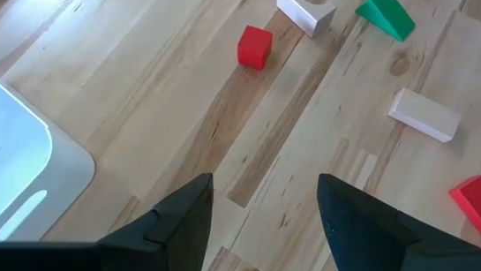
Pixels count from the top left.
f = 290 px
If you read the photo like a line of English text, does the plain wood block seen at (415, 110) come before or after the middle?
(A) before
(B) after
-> B
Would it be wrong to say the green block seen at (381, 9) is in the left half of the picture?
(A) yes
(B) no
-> A
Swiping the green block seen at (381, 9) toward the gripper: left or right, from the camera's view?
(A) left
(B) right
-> A
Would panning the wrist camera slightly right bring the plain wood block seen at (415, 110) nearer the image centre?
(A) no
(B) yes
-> B
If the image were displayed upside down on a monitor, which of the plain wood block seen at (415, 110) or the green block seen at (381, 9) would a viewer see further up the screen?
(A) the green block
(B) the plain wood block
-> B
